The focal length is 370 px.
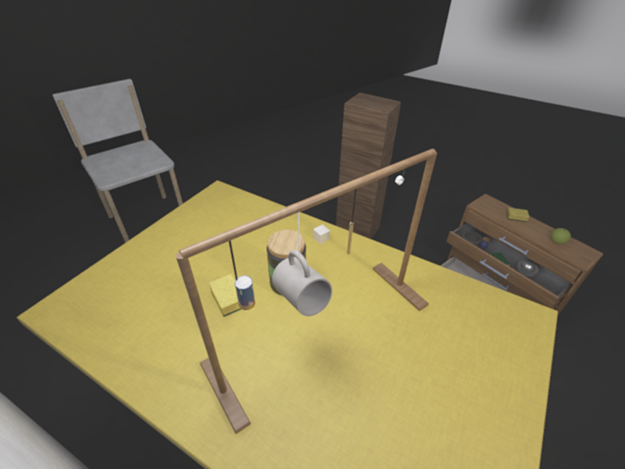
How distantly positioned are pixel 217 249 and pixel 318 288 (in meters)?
0.436

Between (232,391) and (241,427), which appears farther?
(232,391)

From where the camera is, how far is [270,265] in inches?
32.52

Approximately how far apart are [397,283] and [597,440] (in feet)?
4.441

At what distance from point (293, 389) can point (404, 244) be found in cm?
181.4

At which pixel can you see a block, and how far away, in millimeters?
(321,234), 1001 millimeters

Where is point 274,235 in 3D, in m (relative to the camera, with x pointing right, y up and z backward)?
(-0.085, -0.003, -0.829)

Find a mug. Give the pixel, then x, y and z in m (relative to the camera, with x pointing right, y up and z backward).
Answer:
(297,281), at (-0.025, -0.076, -0.603)

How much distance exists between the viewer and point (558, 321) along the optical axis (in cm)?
195.1

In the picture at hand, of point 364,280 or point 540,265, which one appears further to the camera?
point 540,265

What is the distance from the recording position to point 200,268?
0.944 m

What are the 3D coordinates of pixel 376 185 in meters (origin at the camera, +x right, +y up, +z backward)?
(0.365, 0.280, -2.111)

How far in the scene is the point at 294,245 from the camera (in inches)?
31.77

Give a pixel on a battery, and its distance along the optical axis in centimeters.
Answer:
(244, 292), 53.7 centimeters

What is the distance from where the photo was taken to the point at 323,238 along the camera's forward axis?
3.328 feet

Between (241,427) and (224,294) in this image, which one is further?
(224,294)

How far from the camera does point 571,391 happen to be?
166.6 centimetres

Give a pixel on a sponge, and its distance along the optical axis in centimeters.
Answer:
(225, 295), 83.6 centimeters

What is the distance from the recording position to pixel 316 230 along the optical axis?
1.010 m

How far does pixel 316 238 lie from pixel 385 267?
0.689ft

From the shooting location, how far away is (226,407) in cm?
66.9
